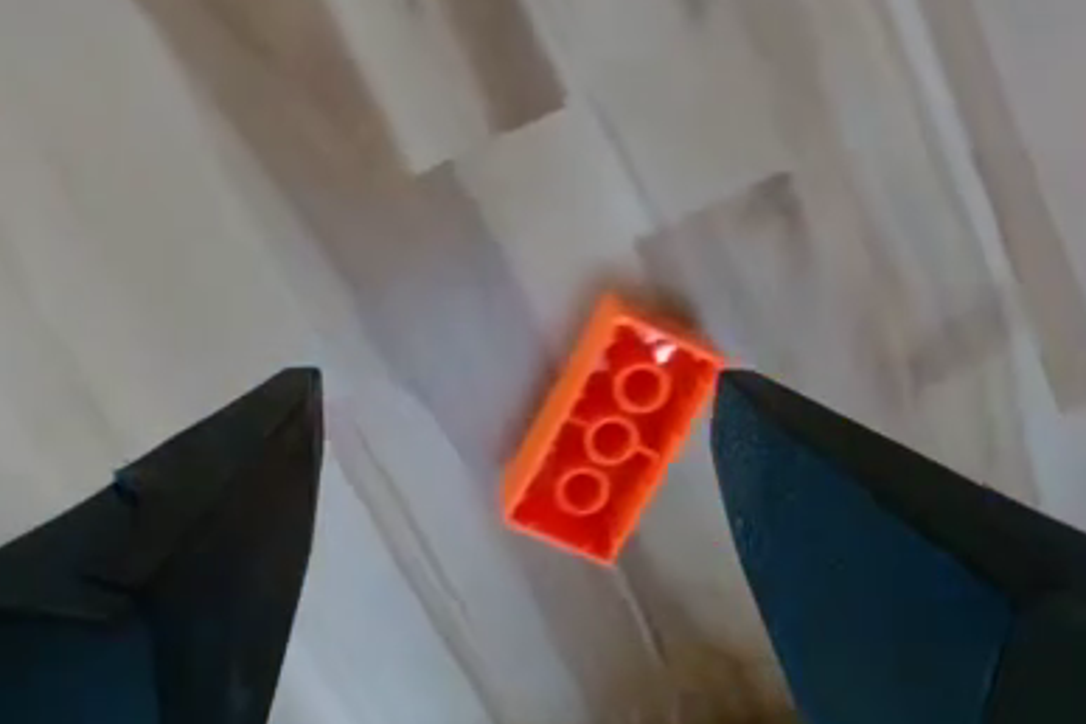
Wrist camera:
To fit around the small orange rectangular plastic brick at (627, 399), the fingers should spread 3.6 cm.
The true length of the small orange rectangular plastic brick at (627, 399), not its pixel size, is 6.4 cm.
